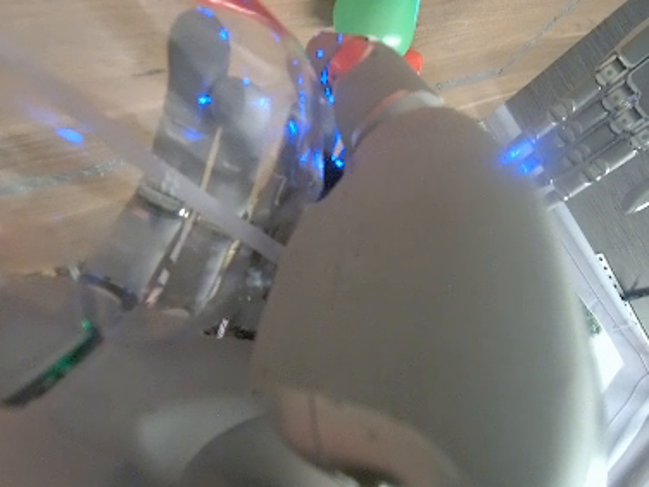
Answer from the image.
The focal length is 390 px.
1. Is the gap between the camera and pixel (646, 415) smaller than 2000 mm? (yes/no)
Yes.
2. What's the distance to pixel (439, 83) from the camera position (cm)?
64.3
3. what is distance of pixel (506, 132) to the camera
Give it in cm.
108.1
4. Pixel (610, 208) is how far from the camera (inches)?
70.5
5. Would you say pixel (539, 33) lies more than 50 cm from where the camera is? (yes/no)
Yes.
